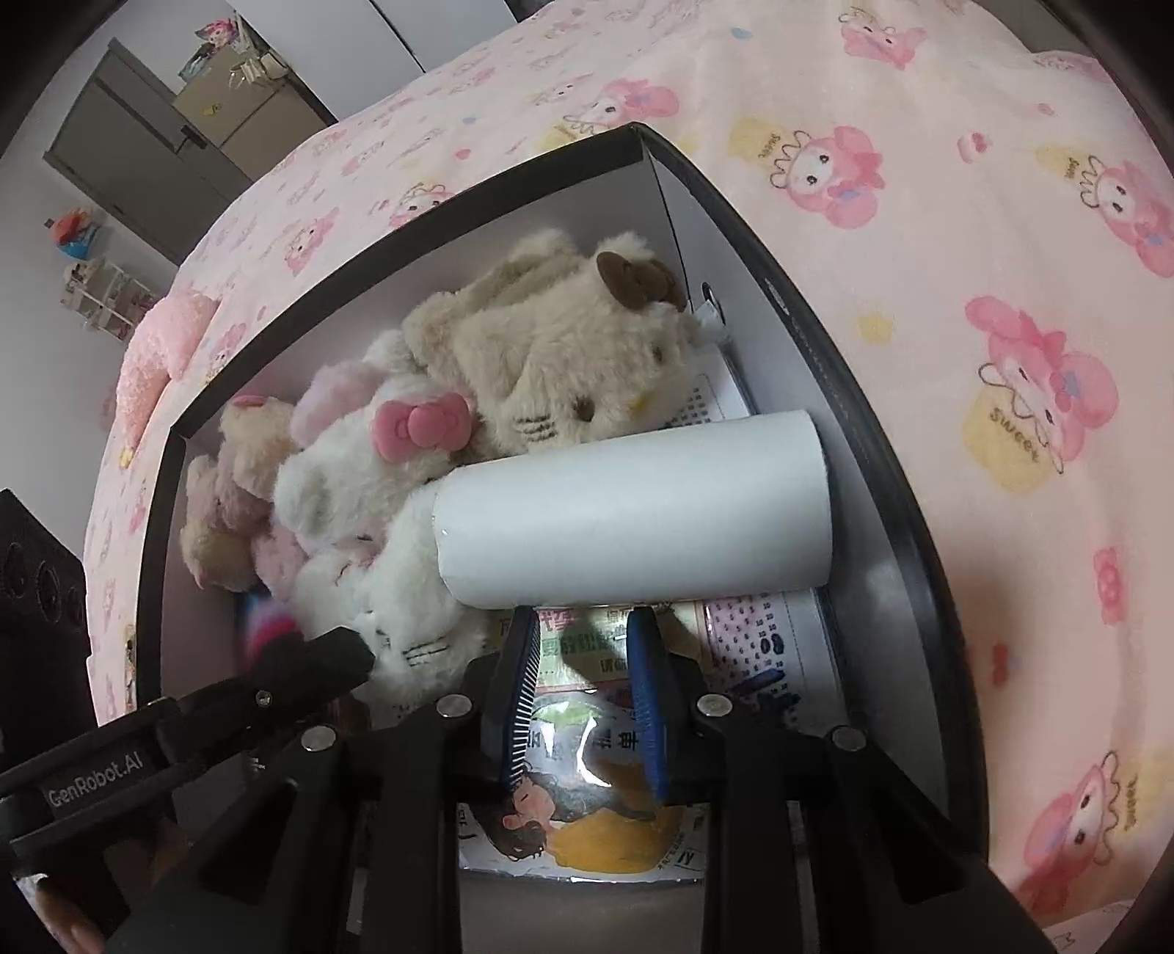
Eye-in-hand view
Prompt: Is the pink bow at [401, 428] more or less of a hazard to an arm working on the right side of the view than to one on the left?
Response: Less.

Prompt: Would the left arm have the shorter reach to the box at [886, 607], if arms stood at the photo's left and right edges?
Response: No.

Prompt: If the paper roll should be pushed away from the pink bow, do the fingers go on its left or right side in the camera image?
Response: Left.

